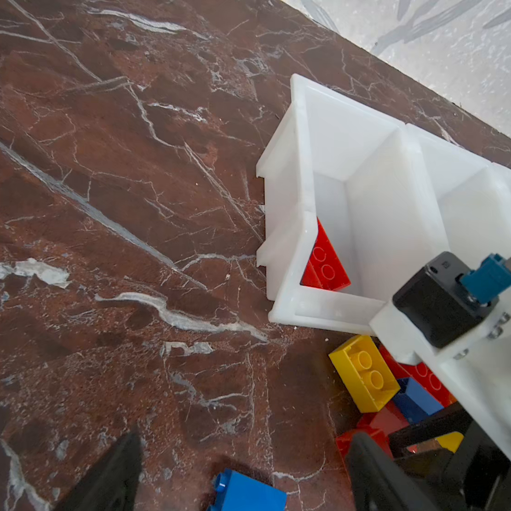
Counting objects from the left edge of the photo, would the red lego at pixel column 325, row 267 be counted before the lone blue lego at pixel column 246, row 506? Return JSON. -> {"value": "no"}
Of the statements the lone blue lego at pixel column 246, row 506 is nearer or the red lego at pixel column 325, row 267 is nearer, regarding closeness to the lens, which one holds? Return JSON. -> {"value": "the lone blue lego is nearer"}
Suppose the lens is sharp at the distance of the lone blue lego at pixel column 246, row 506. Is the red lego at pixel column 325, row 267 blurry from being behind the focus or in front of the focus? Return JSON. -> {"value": "behind the focus"}
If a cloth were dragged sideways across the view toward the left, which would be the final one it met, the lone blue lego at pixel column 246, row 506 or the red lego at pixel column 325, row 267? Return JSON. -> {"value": "the lone blue lego"}
